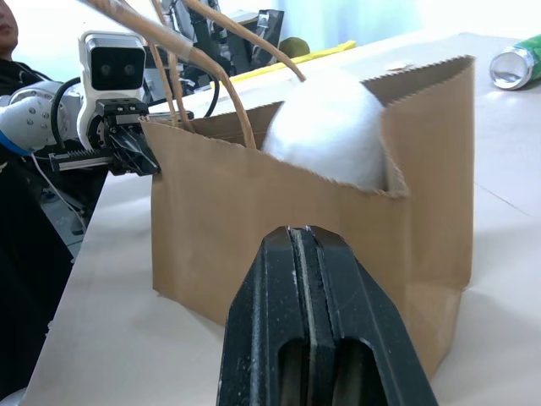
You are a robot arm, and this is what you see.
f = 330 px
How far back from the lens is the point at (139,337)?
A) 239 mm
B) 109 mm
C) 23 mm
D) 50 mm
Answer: A
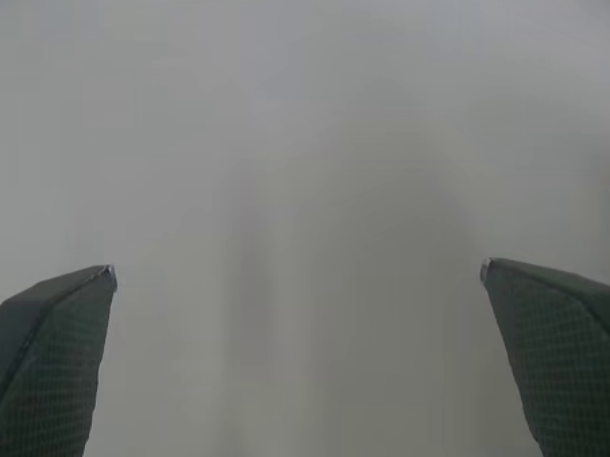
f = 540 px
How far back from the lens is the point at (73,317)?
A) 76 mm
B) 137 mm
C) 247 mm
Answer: A
